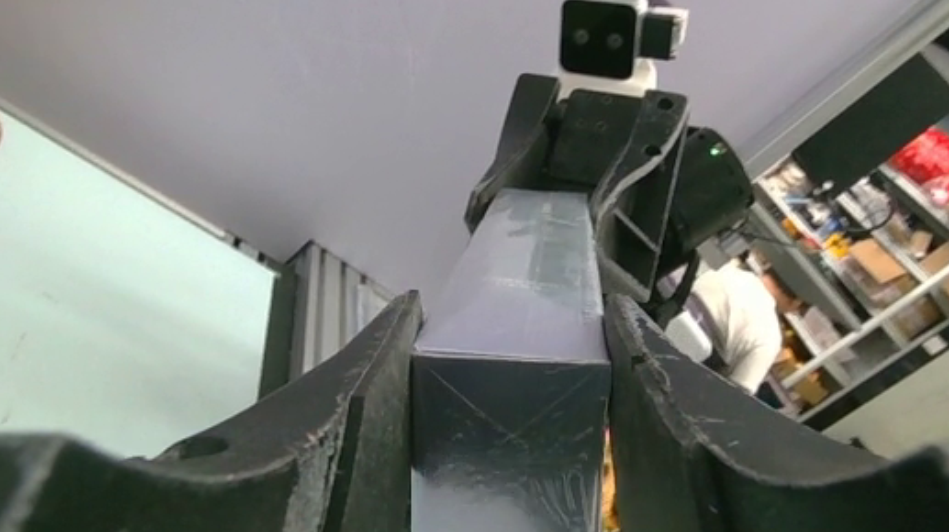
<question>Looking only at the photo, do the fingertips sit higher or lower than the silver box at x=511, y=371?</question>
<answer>In the photo, the fingertips appear higher than the silver box at x=511, y=371.</answer>
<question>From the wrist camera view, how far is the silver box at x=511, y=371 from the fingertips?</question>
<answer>The gap is 2.5 cm.</answer>
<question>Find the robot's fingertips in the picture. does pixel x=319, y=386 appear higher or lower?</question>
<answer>Pixel x=319, y=386 is lower in the picture.</answer>
